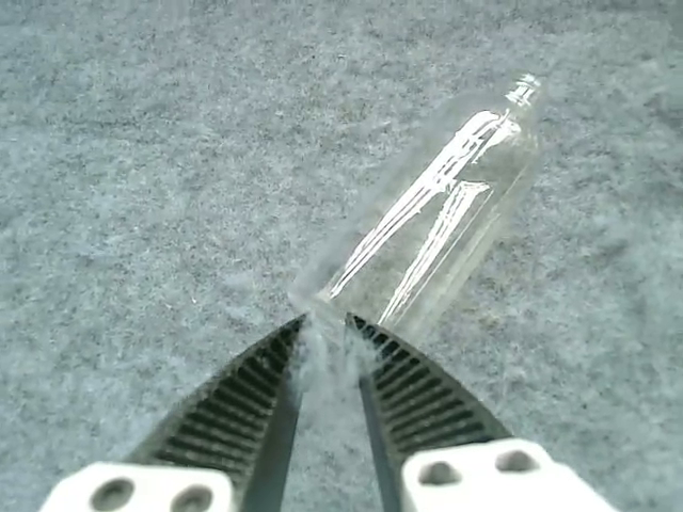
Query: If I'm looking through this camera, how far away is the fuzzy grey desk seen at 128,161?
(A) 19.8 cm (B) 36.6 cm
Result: A
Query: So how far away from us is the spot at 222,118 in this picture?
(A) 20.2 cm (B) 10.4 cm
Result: A
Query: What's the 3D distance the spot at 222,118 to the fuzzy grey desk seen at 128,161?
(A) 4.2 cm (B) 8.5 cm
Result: A
